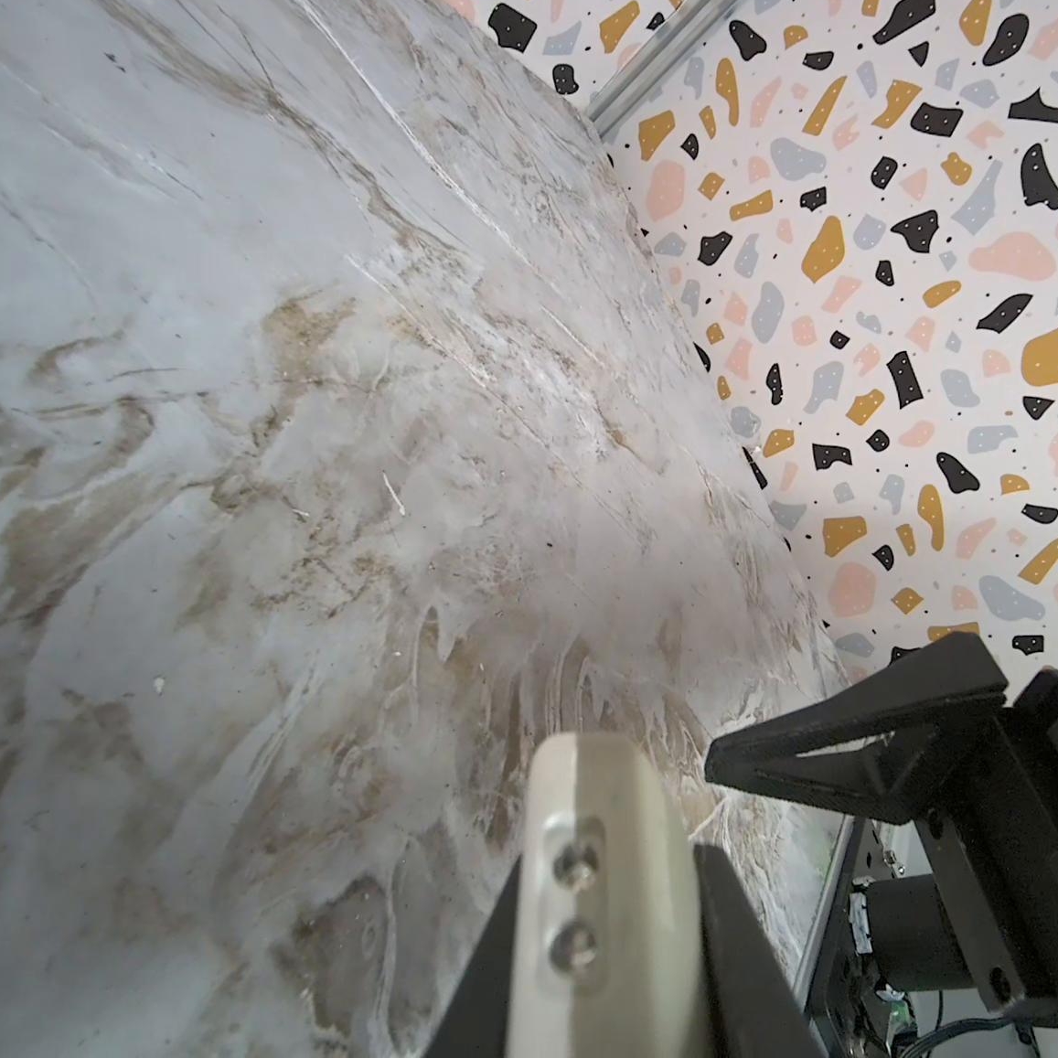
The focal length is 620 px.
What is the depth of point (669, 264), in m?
0.75
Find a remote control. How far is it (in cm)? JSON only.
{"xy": [603, 873], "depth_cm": 6.7}
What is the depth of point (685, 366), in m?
0.63
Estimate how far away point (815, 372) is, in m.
0.70
